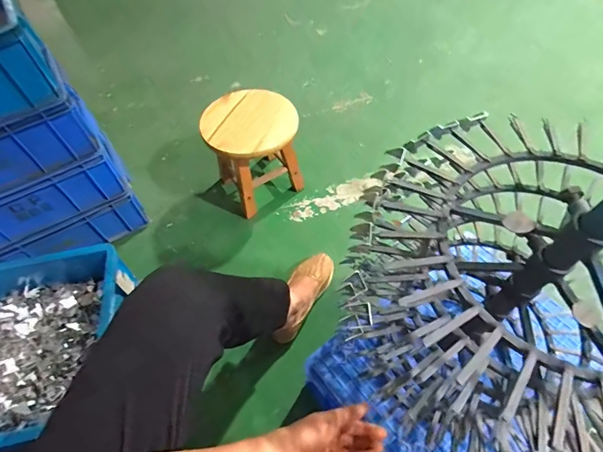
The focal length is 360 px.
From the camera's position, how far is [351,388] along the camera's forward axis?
62.7cm

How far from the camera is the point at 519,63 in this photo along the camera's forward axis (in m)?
1.284

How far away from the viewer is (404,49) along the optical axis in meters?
1.430

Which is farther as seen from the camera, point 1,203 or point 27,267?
point 1,203

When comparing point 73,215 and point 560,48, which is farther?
point 560,48

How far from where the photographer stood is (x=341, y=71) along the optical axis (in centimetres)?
132.5

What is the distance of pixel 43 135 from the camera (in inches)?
28.09

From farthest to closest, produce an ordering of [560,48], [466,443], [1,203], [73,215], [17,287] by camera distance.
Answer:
[560,48] > [73,215] > [1,203] > [17,287] > [466,443]

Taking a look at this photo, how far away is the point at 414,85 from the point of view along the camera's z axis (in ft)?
4.231

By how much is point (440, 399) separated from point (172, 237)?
2.486 feet

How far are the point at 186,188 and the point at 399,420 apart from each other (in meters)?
1.058

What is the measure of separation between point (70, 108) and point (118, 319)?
492 mm

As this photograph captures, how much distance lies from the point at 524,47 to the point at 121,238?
4.954 ft

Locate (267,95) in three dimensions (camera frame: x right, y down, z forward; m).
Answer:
(-0.087, -0.333, 0.921)

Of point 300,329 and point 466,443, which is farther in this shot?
point 300,329

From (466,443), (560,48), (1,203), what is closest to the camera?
(466,443)

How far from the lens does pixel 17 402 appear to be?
57.3cm

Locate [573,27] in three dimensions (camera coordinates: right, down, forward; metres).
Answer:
(0.959, -0.701, 1.281)

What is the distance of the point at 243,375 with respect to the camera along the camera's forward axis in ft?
2.639

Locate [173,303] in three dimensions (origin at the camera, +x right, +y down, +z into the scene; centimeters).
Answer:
(-15.6, 9.4, 43.8)

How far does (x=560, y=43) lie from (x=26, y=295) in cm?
173.3

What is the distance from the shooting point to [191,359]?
0.427 meters

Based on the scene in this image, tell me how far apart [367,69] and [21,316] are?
1.274 metres
